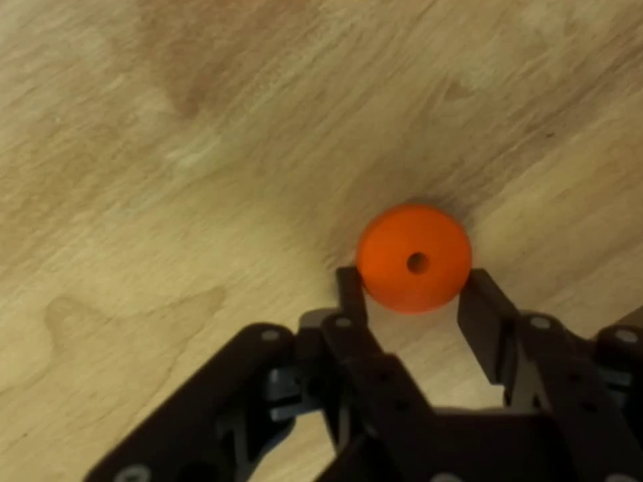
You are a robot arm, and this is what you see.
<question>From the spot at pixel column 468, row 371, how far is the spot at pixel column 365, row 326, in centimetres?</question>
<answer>~8.2 cm</answer>
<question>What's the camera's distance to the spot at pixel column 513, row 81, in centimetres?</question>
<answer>~15.9 cm</answer>
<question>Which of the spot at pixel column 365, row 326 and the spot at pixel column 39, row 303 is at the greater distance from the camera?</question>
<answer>The spot at pixel column 39, row 303</answer>
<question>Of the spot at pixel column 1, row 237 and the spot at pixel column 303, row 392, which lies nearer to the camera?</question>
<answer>The spot at pixel column 303, row 392</answer>
